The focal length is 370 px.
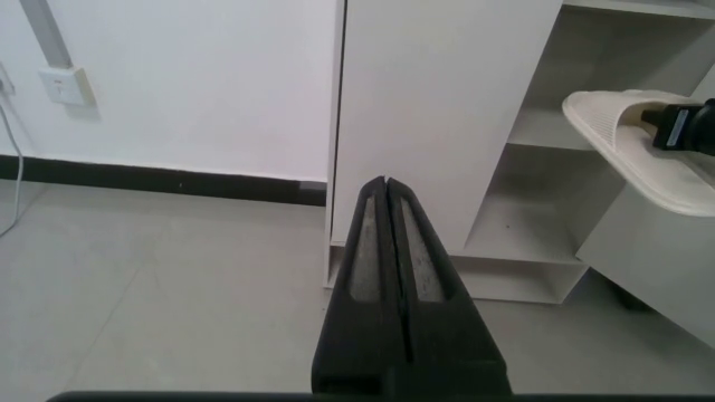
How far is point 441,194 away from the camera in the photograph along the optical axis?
382 millimetres

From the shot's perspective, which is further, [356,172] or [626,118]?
[356,172]

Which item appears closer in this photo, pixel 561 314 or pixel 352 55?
pixel 352 55

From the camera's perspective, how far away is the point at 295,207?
0.59 m

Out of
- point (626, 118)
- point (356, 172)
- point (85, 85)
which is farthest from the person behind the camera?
point (85, 85)

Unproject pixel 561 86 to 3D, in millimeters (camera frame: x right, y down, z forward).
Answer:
(278, -160, 481)

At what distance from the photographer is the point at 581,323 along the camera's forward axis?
19.56 inches

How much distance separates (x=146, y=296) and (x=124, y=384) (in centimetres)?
10.5

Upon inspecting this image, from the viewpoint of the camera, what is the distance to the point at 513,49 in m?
0.29

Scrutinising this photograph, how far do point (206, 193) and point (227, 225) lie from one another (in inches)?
2.95

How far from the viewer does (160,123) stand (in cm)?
52.4

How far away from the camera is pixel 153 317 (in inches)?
17.35

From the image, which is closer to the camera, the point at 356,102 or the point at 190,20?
the point at 356,102

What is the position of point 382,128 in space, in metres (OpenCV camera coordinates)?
(0.026, -0.070, 0.332)

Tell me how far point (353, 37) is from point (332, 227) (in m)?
0.20

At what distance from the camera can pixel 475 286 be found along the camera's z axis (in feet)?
1.69

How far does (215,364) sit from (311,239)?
0.21m

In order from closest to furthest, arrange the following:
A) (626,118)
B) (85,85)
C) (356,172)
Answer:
(626,118)
(356,172)
(85,85)

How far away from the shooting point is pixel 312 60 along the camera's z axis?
0.47 m

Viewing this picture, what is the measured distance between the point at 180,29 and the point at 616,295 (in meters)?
0.71

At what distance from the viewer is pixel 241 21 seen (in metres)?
0.44

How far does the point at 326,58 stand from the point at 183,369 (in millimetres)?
409

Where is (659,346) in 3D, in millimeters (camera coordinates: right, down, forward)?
(413, 191, 482)
